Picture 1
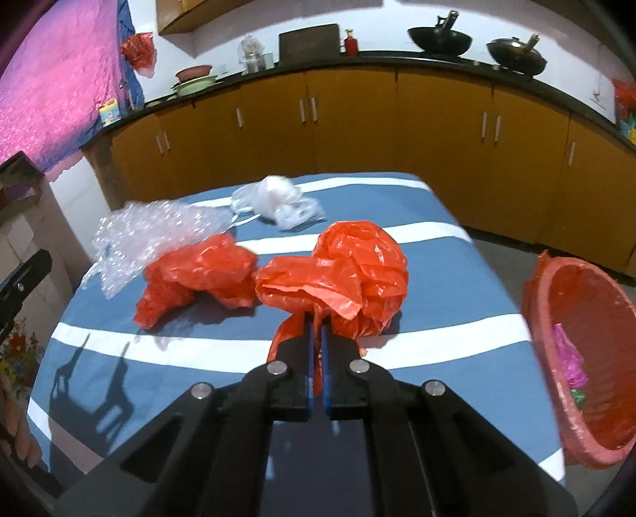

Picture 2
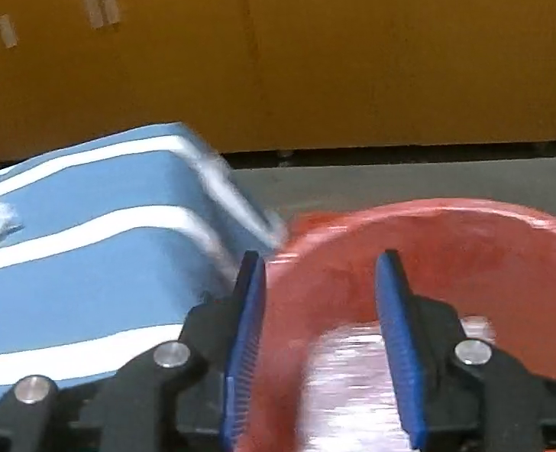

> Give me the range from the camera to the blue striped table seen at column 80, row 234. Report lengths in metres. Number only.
0.391
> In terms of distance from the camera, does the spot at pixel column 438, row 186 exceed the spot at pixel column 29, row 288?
yes
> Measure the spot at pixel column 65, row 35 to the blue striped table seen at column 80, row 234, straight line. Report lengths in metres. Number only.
1.028
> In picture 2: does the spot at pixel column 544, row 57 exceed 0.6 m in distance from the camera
yes
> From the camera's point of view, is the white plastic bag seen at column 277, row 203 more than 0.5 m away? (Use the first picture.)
no
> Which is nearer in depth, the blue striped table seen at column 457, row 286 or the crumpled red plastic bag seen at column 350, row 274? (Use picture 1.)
crumpled red plastic bag
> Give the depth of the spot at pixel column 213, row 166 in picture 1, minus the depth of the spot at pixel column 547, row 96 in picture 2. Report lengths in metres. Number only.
0.419
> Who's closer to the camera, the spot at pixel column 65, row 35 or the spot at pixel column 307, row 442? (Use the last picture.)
spot at pixel column 307, row 442
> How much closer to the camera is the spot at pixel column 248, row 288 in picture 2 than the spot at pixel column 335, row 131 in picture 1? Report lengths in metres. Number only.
0.850
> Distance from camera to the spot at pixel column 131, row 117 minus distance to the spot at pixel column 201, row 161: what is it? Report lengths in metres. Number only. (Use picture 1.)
-0.524
